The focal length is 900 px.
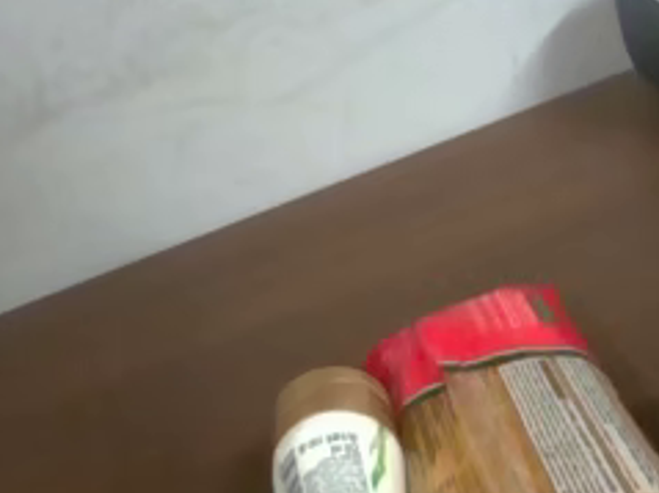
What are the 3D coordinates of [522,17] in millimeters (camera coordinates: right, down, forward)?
(120, -144, 600)

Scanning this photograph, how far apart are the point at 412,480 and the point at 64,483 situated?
8.04 inches

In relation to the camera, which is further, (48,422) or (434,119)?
(434,119)

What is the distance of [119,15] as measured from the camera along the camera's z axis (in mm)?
576

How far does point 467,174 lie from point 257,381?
8.07 inches

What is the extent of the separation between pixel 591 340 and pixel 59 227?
394mm

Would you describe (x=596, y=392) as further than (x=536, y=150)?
No

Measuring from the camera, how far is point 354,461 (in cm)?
29.5

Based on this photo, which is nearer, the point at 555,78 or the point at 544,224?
the point at 544,224

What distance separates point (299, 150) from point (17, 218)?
0.207 m

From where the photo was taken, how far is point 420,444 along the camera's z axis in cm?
31.9

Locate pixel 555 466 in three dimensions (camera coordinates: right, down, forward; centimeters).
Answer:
(7.0, 6.9, 28.3)

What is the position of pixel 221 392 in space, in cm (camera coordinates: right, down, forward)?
(-5.6, 7.5, 45.5)

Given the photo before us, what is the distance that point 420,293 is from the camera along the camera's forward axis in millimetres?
472

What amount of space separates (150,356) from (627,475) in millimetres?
308

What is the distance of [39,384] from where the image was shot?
0.531m

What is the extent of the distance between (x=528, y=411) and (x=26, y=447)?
0.294 m

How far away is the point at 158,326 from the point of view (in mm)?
545

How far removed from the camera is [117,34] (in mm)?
581

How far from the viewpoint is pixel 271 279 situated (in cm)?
54.4

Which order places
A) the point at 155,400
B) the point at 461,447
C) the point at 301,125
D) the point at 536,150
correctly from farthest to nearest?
the point at 301,125, the point at 536,150, the point at 155,400, the point at 461,447

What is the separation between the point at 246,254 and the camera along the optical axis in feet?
1.929

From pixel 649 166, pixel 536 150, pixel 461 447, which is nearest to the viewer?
pixel 461 447
